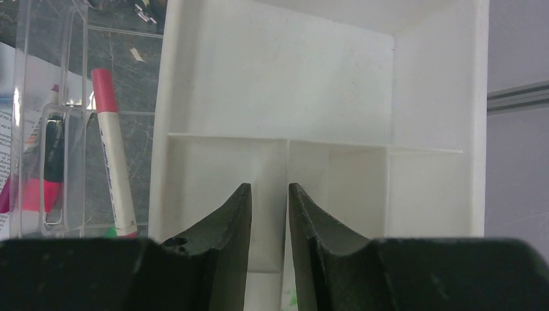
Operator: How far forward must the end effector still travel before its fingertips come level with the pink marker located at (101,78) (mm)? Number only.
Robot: 84
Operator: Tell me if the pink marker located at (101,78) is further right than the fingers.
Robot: No
